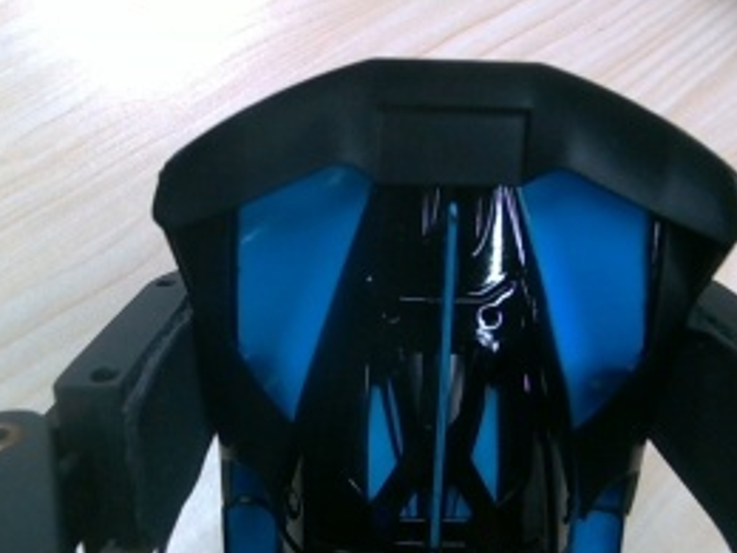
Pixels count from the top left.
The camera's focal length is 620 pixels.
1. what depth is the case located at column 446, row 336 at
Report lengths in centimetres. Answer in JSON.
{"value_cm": 7.6}
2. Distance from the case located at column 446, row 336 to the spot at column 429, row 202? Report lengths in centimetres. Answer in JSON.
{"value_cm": 1.7}
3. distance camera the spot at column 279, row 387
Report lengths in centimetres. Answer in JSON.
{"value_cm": 8.1}
